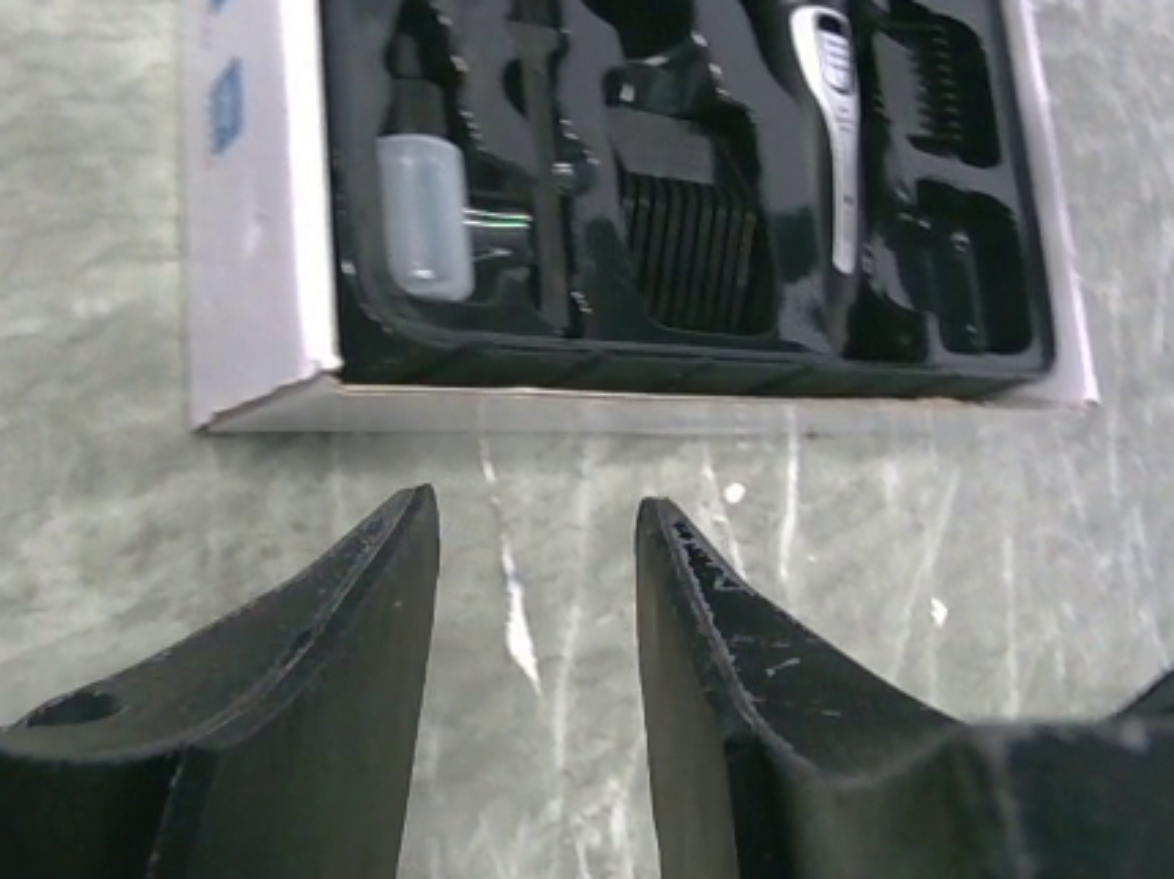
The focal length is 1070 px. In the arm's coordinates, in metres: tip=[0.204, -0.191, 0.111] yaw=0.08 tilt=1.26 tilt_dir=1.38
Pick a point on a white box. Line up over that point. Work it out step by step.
White box: at (263, 282)
Going straight down, the gripper lands at: (245, 575)
Error right in the image ~ -0.020 m
Error up in the image ~ 0.046 m
Image right, in the arm's axes = (cos(yaw), sin(yaw)) = (cos(0.08), sin(0.08)) = (0.997, 0.080)
Image up, in the arm's axes = (-sin(yaw), cos(yaw)) = (-0.080, 0.997)
Move = error right * image right + error up * image up = -0.020 * (0.997, 0.080) + 0.046 * (-0.080, 0.997) = (-0.024, 0.044) m
Goal = tip + move = (0.204, -0.191) + (-0.024, 0.044) = (0.180, -0.147) m
Distance to move = sqrt((-0.024)**2 + 0.044**2) = 0.050 m
Lined up to begin with (within 0.02 m)? 0.050 >= 0.02, so no
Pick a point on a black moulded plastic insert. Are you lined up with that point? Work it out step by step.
Black moulded plastic insert: at (686, 255)
Going straight down, the gripper lands at: (245, 575)
Error right in the image ~ 0.080 m
Error up in the image ~ 0.078 m
Image right, in the arm's axes = (cos(yaw), sin(yaw)) = (cos(0.08), sin(0.08)) = (0.997, 0.080)
Image up, in the arm's axes = (-sin(yaw), cos(yaw)) = (-0.080, 0.997)
Move = error right * image right + error up * image up = 0.080 * (0.997, 0.080) + 0.078 * (-0.080, 0.997) = (0.074, 0.084) m
Goal = tip + move = (0.204, -0.191) + (0.074, 0.084) = (0.278, -0.107) m
Distance to move = sqrt(0.074**2 + 0.084**2) = 0.112 m
Lined up (within 0.02 m)? 0.112 >= 0.02, so no
